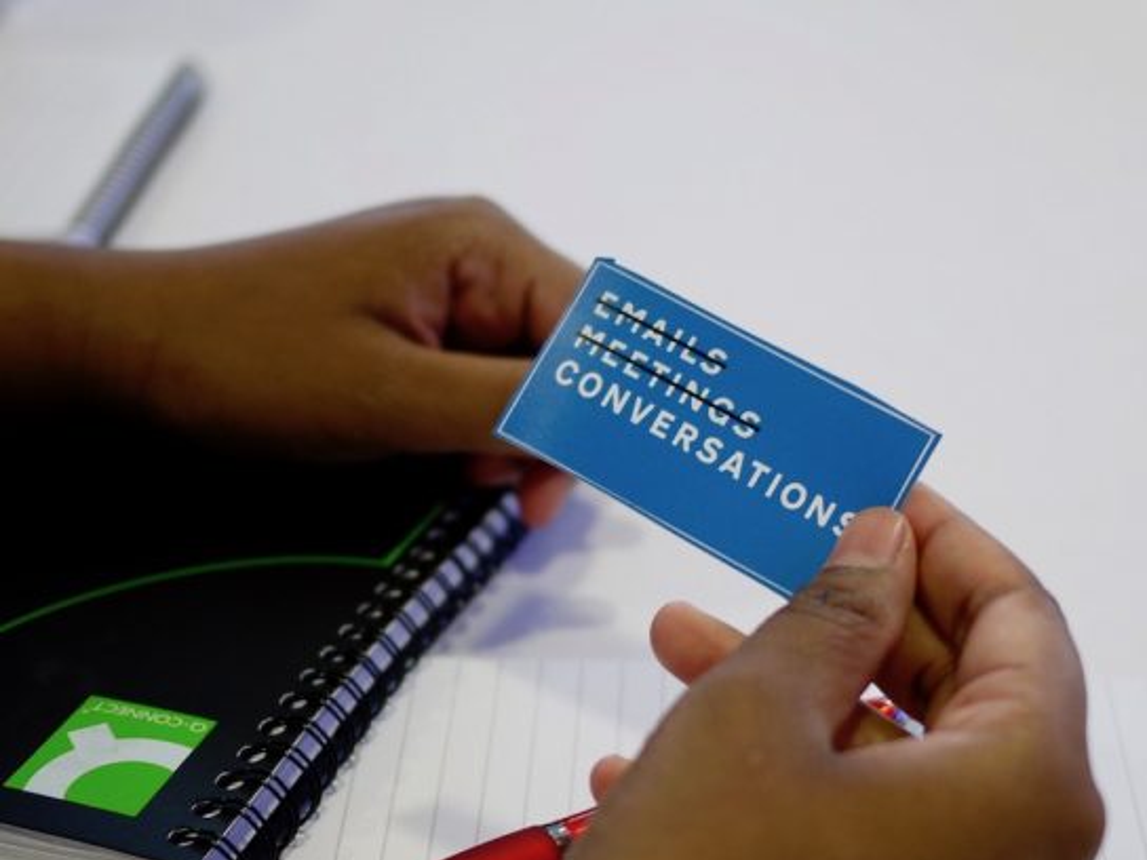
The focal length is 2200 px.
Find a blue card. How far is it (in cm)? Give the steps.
Pixel: (711, 428)
Opposite edges: (538, 357), (897, 504)
Span in pixels = sqrt((897 - 538)^2 + (504 - 357)^2) = 388 px
Real span ≈ 8.0 cm
Distance = focal length * real span / span in pixels = 2200 * 8.0 / 388 = 45.4 cm
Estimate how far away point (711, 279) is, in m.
0.671
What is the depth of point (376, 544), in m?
0.561
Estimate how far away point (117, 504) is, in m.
0.571
